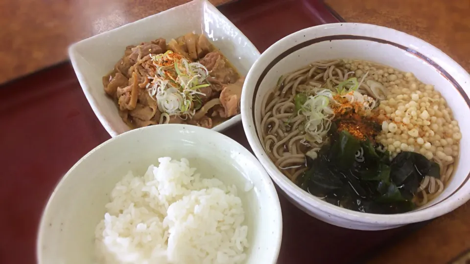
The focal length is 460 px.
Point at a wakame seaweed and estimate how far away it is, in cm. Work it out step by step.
Location: (365, 175)
Edge pixels: (306, 170), (437, 176)
Apparent size = sqrt((437 - 306)**2 + (176 - 170)**2) = 131 px
True size ~ 9.1 cm
Depth = focal length * true size / apparent size = 460 * 9.1 / 131 = 32.0 cm
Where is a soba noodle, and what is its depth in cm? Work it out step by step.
Location: (386, 105)
Edge pixels: (262, 105), (459, 130)
Apparent size = sqrt((459 - 262)**2 + (130 - 105)**2) = 199 px
True size ~ 14.8 cm
Depth = focal length * true size / apparent size = 460 * 14.8 / 199 = 34.2 cm
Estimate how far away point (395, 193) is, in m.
0.303
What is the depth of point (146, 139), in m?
0.312
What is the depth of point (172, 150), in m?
0.321
